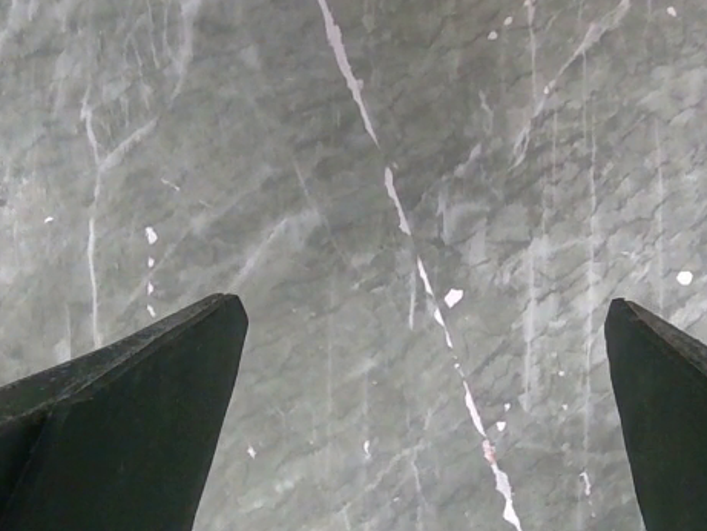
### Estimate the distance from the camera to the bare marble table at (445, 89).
About 29.4 cm

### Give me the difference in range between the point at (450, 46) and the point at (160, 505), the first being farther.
About 17.8 cm

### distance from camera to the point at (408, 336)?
About 28.9 cm

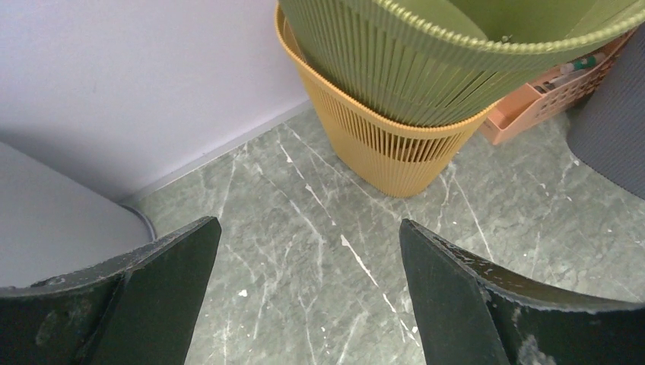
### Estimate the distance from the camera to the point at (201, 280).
About 12.8 cm

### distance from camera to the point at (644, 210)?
About 50.0 cm

